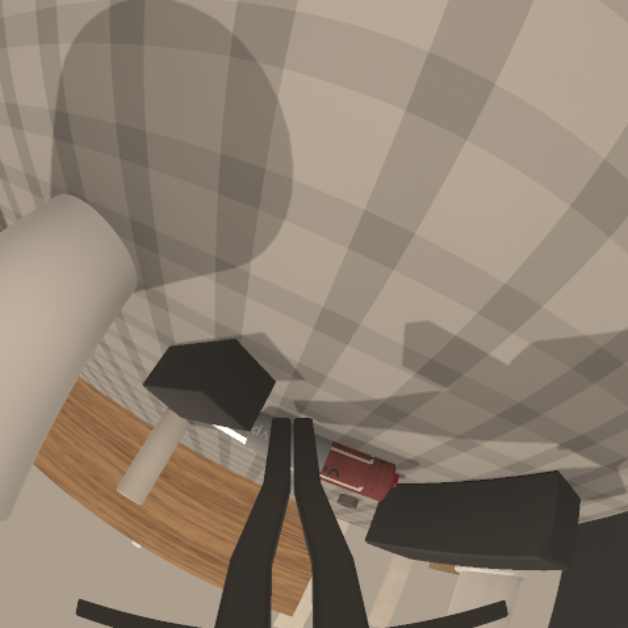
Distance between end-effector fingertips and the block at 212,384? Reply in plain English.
I'd put it at 4.4 cm.

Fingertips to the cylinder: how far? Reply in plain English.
The gap is 13.3 cm.

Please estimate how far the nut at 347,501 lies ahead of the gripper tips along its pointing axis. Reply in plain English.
1.4 cm along the approach axis.

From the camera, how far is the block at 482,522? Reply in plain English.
Depth: 10.5 cm.

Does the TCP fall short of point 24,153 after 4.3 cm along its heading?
nope

